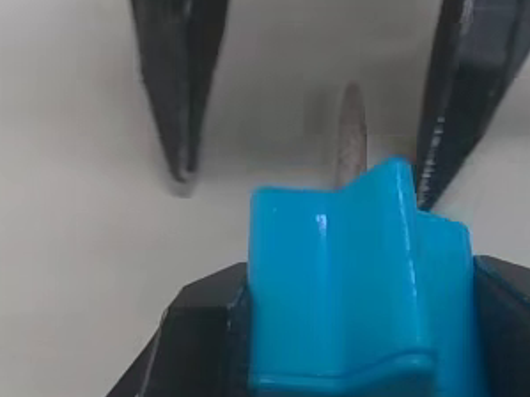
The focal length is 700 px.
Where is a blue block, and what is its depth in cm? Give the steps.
Pixel: (355, 303)
Opposite edges: (254, 321), (474, 296)
Span in the image = √((474 - 254)² + (321 - 296)²) = 221 px
Real span ≈ 2.9 cm
Distance = focal length · real span / span in the image = 700 · 2.9 / 221 = 9.2 cm
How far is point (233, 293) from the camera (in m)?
0.084
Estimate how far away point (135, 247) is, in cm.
11.3
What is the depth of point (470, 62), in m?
0.104
